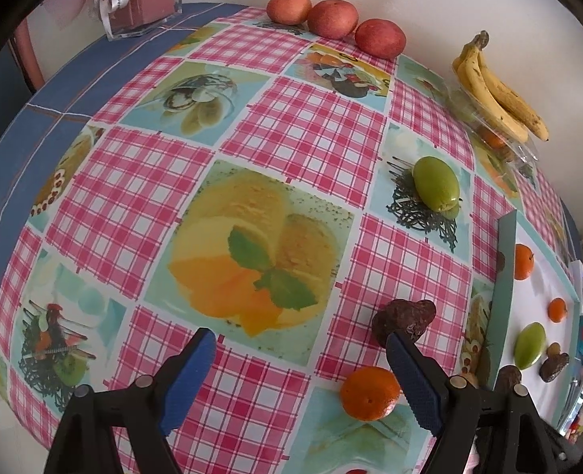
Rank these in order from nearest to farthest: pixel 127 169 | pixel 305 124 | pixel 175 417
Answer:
pixel 175 417
pixel 127 169
pixel 305 124

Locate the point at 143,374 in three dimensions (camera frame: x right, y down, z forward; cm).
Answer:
(-9.6, 8.4, 11.7)

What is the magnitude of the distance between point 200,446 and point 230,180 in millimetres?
185

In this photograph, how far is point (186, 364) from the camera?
0.251ft

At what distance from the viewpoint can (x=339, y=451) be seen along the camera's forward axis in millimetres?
117

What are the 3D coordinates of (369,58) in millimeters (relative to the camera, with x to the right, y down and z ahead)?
(112, -273, 284)

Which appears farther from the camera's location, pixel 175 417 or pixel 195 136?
pixel 195 136

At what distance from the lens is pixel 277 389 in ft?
0.424

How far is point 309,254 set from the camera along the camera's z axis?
16.4cm

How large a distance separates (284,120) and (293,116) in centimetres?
1.0

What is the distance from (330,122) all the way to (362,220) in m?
0.101

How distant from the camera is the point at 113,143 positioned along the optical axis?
0.170 metres

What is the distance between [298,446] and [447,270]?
0.181m

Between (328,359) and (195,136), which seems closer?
(328,359)

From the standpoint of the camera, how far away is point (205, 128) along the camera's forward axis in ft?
0.613

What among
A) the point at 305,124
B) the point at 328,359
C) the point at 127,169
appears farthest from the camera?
the point at 305,124

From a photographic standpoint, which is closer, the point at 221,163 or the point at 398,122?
the point at 221,163

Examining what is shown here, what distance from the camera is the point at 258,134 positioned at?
0.193m

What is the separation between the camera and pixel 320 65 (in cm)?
24.2

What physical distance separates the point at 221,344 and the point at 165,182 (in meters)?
0.122

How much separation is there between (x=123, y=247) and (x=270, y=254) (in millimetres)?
106

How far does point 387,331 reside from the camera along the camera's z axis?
127 millimetres

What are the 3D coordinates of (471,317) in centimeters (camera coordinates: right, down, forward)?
(16.4, 6.9, 17.0)
